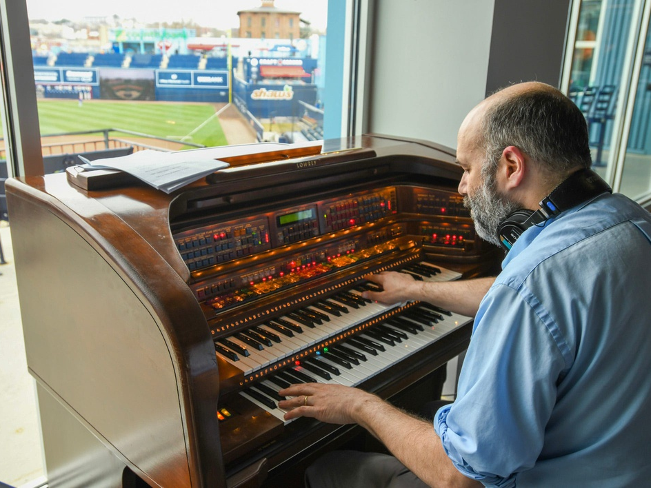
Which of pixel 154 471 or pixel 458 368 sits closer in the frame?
pixel 154 471

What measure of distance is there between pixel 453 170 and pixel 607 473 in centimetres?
144

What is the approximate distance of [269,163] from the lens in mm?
1881

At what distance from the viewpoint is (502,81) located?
110 inches

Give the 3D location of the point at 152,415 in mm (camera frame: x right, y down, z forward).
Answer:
(-372, 367, 1258)

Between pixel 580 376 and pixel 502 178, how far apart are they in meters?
0.43

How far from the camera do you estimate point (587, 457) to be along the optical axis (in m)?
1.05

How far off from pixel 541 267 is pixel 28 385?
6.57 ft

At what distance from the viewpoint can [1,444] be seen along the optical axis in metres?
2.21

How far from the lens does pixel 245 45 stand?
254 centimetres

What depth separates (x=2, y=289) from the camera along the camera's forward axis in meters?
2.15

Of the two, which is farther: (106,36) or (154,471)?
(106,36)

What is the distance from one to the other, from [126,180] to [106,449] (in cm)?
71

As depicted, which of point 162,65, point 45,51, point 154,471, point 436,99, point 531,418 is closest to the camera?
point 531,418

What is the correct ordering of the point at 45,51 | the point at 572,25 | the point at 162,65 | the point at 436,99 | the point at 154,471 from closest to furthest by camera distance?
the point at 154,471 < the point at 45,51 < the point at 162,65 < the point at 436,99 < the point at 572,25

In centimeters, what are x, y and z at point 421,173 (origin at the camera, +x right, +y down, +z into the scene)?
(39, -29, 237)

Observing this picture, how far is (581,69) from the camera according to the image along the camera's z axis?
5.85m

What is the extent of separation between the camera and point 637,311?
1.02m

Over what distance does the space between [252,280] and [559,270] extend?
0.98m

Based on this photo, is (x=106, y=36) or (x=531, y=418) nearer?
(x=531, y=418)

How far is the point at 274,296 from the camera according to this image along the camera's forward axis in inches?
69.4

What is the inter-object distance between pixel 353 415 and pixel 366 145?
1.36 m

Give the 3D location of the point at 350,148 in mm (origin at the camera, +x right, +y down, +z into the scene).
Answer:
(100, -380, 2325)
